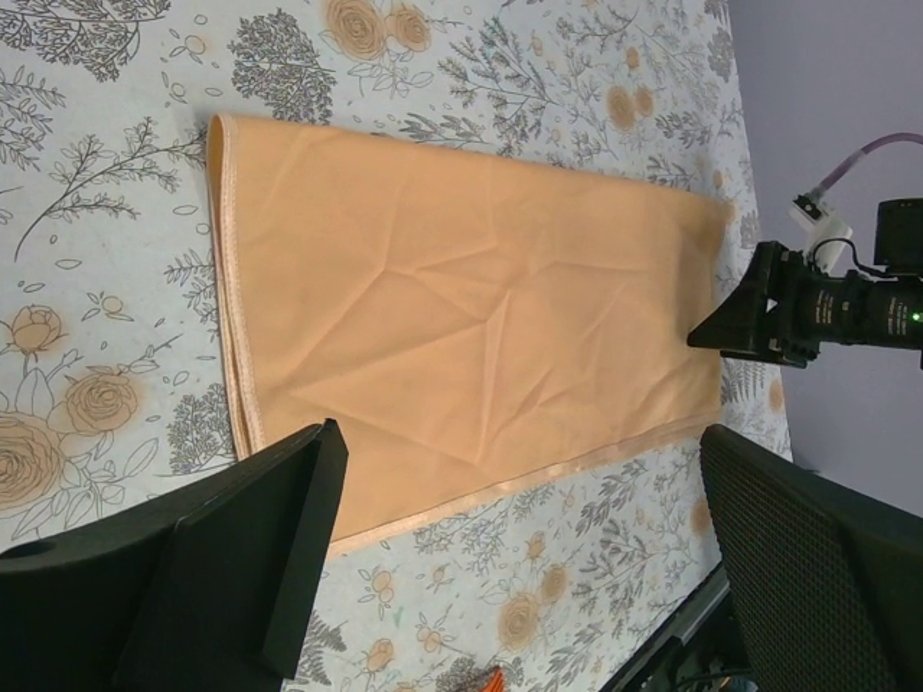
Query: Not the length, the width: how wide is the peach-orange cloth napkin?
(A) 60 centimeters (B) 38 centimeters (C) 24 centimeters
Result: C
